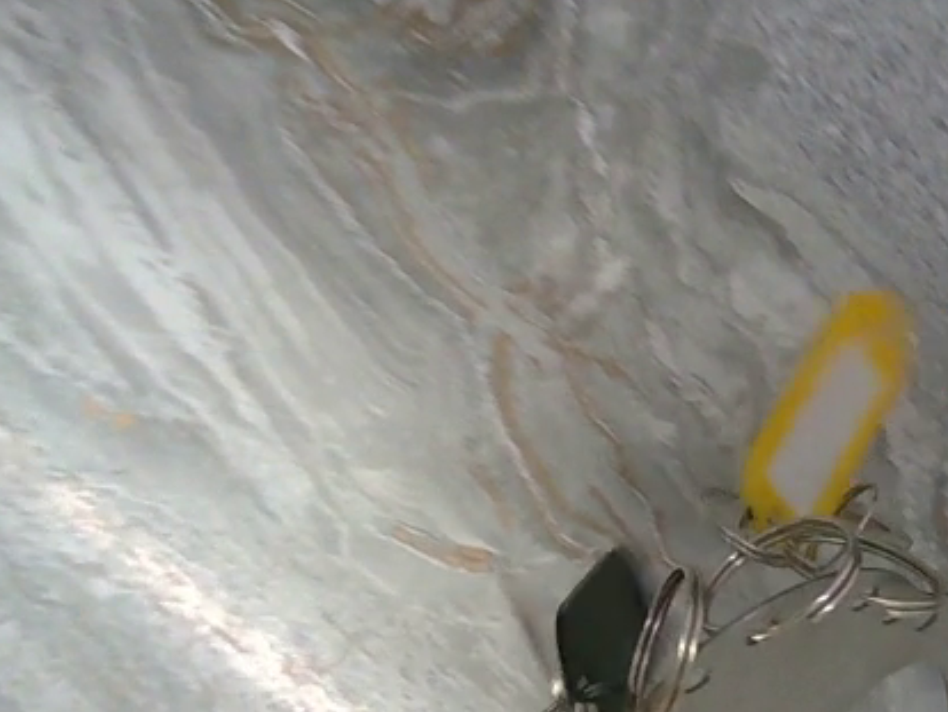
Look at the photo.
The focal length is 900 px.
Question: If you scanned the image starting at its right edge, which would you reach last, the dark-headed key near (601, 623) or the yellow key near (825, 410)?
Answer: the dark-headed key

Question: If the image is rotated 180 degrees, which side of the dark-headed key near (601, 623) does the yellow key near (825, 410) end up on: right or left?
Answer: left

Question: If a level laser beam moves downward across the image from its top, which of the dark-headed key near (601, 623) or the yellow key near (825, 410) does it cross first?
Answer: the yellow key

